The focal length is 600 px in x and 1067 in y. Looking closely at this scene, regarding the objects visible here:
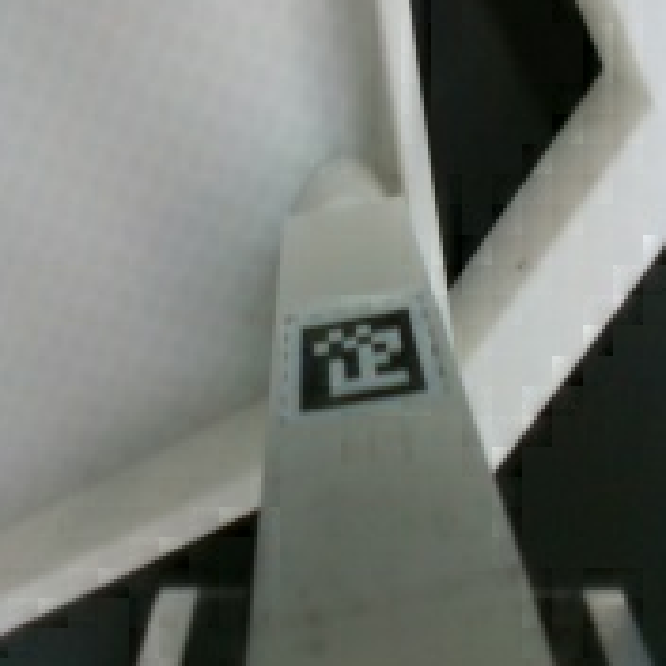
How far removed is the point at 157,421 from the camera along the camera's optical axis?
0.164m

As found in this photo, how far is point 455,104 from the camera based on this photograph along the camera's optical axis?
0.567 ft

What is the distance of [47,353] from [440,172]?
12.0cm

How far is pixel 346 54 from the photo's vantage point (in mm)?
167

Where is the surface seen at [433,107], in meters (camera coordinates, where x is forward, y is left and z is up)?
(0.173, -0.029, 0.037)

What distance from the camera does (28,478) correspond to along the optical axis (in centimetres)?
18.8

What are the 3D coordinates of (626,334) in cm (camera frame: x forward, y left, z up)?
(19.0, -9.4, 0.0)

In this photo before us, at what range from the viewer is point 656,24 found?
0.142 meters

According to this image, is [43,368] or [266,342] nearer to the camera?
[266,342]

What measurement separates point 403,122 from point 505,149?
5.1 cm

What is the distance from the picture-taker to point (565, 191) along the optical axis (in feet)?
0.522

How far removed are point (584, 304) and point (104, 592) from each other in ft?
0.541

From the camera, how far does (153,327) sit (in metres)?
0.163

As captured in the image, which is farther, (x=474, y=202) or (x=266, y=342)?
(x=474, y=202)

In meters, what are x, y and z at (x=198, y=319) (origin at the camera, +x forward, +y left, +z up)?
(0.159, 0.036, 0.002)

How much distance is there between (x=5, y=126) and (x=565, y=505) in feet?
0.614

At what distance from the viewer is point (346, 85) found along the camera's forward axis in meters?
0.169

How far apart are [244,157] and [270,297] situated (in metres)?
0.029

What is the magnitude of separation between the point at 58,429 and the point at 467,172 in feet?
0.422

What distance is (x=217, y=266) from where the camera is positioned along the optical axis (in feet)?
0.532
